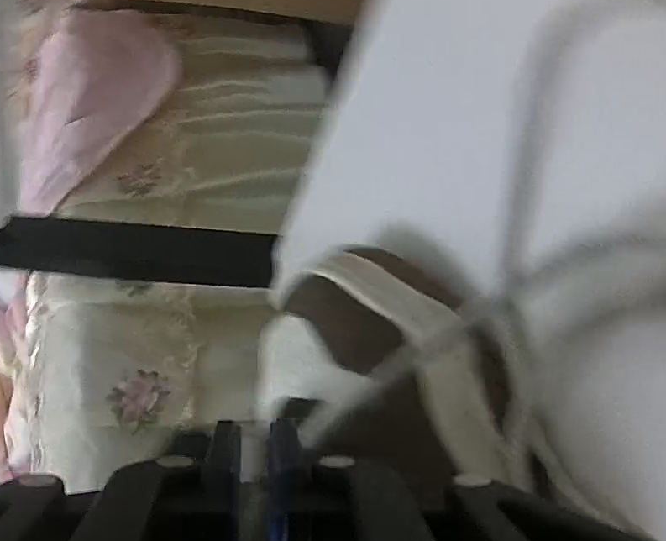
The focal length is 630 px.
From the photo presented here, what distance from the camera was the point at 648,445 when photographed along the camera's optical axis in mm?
156

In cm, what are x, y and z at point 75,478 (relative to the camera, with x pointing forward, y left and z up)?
(47.8, 21.5, -17.7)

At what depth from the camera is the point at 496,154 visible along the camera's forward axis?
221 millimetres

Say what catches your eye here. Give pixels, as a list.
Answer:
- lace strand (364,393)

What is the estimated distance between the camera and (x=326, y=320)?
0.244m

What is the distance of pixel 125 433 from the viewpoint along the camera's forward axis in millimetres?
506

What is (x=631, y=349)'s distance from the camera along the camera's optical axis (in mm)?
164

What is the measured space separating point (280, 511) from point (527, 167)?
156 millimetres

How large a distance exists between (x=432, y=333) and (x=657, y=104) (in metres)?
0.109

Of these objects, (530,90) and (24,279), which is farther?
(24,279)

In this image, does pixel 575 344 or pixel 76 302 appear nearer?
pixel 575 344

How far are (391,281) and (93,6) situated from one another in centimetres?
106.1

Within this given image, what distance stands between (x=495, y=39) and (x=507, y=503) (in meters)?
0.187

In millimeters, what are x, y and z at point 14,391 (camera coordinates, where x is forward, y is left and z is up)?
(978, 550, -211)

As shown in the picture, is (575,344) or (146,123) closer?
(575,344)

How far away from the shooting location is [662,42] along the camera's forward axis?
15.0 cm

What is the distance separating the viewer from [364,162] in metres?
0.316

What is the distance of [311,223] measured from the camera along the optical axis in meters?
0.380
